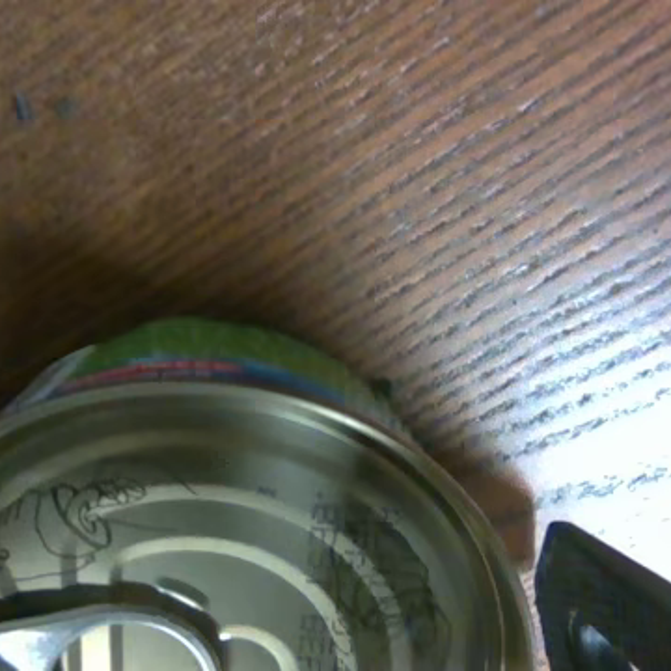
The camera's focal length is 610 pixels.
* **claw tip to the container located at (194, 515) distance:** 1.2 inches
